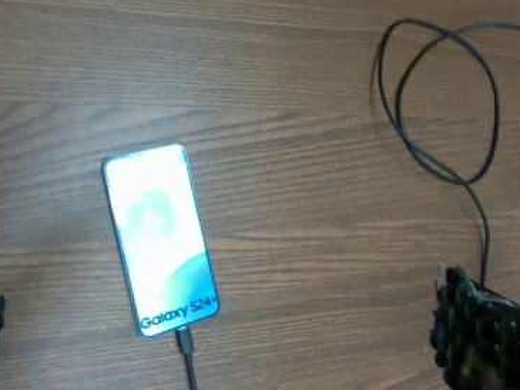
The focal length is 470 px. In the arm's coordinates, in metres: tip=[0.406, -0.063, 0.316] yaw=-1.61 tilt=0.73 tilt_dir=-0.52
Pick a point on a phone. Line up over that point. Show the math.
Phone: pixel (146, 175)
Going straight down, the gripper lands at: (71, 235)
Offset right in the picture ~ 0.059 m
Offset up in the picture ~ 0.053 m
Picture right, in the arm's axes = (cos(yaw), sin(yaw)) = (cos(-1.61), sin(-1.61)) = (-0.039, -0.999)
Picture up, in the arm's axes = (-sin(yaw), cos(yaw)) = (0.999, -0.039)
Move = offset right * picture right + offset up * picture up = 0.059 * (-0.039, -0.999) + 0.053 * (0.999, -0.039) = (0.051, -0.061) m
Target = tip + move = (0.406, -0.063) + (0.051, -0.061) = (0.457, -0.124) m
Distance to move = sqrt(0.051**2 + (-0.061)**2) = 0.080 m
Lined up to begin with (within 0.02 m)? 0.080 >= 0.02, so no
